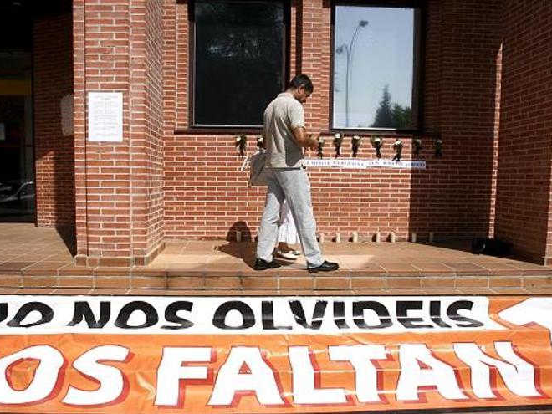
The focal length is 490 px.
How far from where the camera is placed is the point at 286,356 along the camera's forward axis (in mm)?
3661

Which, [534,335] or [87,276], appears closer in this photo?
[534,335]

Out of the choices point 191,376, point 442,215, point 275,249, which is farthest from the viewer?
point 442,215

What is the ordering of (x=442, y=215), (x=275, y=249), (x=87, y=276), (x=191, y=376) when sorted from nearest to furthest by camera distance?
(x=191, y=376), (x=87, y=276), (x=275, y=249), (x=442, y=215)

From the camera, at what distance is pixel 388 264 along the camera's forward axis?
5.17 metres

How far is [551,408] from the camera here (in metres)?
3.35

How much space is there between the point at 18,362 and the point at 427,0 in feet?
21.7

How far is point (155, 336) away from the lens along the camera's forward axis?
377cm

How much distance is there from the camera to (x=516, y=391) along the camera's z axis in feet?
11.5

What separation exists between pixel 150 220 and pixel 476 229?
4.54 meters

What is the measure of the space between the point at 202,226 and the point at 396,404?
3905 millimetres

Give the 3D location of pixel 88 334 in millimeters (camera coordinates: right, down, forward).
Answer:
(-1472, 996, 3774)

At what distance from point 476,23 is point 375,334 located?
16.4 ft

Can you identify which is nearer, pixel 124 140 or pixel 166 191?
pixel 124 140

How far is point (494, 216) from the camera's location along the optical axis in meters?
6.69

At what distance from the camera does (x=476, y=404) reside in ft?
11.0

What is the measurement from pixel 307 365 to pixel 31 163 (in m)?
7.03

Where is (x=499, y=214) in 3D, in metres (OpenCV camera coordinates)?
(2.90, 0.10, 6.36)

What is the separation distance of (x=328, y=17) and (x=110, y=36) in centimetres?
308

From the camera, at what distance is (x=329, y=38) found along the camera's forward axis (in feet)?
21.9

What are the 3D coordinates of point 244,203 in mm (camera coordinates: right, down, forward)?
(-429, -46, 6613)

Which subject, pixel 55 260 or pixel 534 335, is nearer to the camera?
pixel 534 335

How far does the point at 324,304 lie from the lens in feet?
14.0
